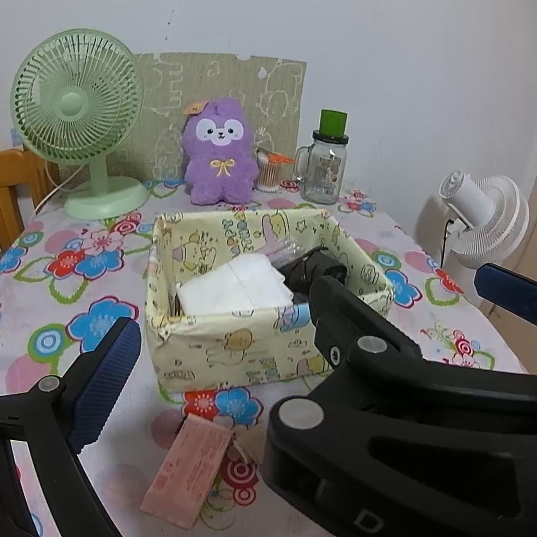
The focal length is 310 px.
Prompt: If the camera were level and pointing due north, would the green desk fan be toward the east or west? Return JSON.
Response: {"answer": "west"}

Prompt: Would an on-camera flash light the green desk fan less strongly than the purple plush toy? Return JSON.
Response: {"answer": "no"}

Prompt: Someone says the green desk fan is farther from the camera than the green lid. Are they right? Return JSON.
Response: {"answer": "no"}

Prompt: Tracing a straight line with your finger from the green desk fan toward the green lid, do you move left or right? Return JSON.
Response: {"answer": "right"}

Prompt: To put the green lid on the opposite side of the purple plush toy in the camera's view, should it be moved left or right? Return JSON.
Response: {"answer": "left"}

